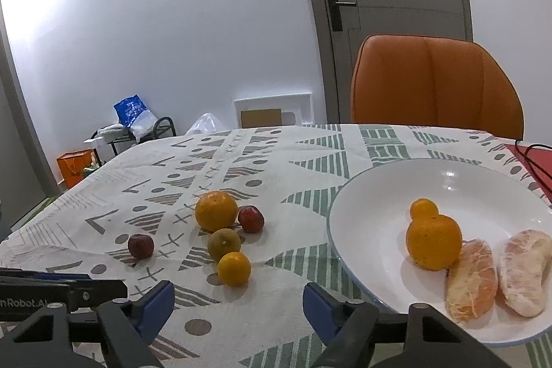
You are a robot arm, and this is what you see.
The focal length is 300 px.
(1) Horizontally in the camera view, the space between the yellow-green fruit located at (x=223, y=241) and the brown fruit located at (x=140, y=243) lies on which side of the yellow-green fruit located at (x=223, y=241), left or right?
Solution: left
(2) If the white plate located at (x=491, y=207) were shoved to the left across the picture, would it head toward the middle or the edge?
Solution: the middle
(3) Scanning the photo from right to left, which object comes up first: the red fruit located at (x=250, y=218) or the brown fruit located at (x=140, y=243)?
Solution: the red fruit
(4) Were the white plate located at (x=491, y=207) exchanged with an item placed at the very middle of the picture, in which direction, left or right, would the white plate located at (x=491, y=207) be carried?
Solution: left
